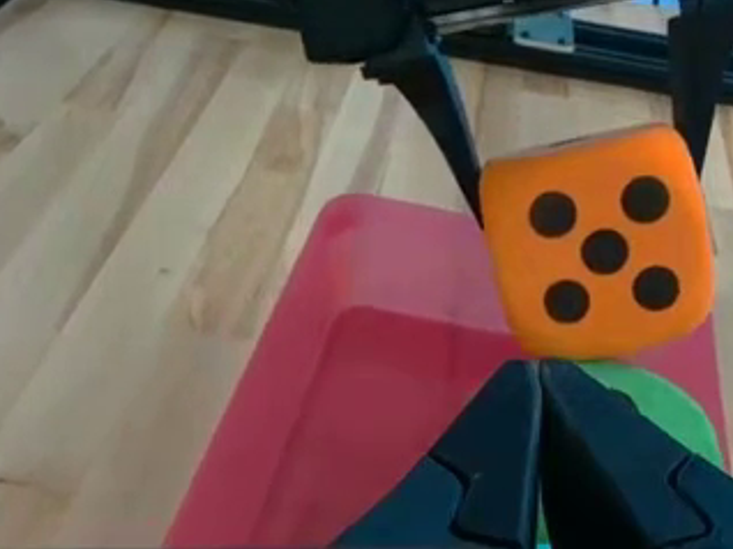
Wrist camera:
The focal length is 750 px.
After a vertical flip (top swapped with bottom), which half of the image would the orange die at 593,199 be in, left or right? Right.
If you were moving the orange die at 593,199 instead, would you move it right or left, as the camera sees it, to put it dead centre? Left.
